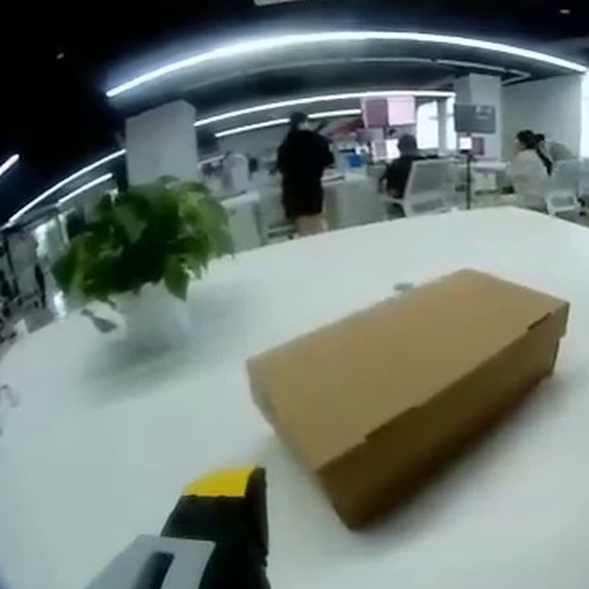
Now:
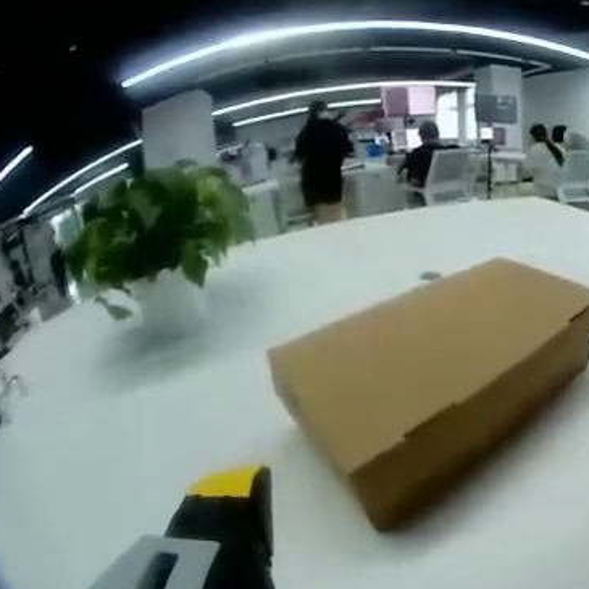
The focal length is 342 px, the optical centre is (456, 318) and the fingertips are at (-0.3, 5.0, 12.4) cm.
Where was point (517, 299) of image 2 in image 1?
[482, 308]
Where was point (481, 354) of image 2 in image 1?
[442, 361]
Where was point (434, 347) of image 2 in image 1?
[399, 355]
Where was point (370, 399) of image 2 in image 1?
[336, 405]
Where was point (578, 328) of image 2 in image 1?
[539, 335]
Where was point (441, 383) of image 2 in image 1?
[404, 388]
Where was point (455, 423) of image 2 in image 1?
[415, 425]
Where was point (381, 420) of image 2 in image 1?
[346, 423]
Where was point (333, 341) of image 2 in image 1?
[306, 351]
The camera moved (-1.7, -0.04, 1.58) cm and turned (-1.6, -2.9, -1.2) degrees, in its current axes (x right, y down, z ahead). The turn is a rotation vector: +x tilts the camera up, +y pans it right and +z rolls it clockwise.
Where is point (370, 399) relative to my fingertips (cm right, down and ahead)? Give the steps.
In image 1: (336, 405)
Lens distortion: too large to triangulate
Depth by eye ≈ 21.3 cm
Right of the camera ≈ -5.6 cm
Down from the camera ≈ 5.3 cm
Offset = (right, down, depth) - fingertips = (-5.6, 5.3, 21.3) - (-0.3, 5.0, 12.4) = (-5.3, 0.3, 8.9) cm
If I closed now, would that point be between the fingertips? no
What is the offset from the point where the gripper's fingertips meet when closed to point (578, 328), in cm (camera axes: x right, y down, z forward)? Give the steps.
In image 1: (539, 335)
Lens distortion: too large to triangulate
Depth by eye ≈ 30.7 cm
Right of the camera ≈ 11.5 cm
Down from the camera ≈ 0.9 cm
Offset = (right, down, depth) - fingertips = (11.5, 0.9, 30.7) - (-0.3, 5.0, 12.4) = (11.8, -4.1, 18.3) cm
If I closed now, would that point be between the fingertips? no
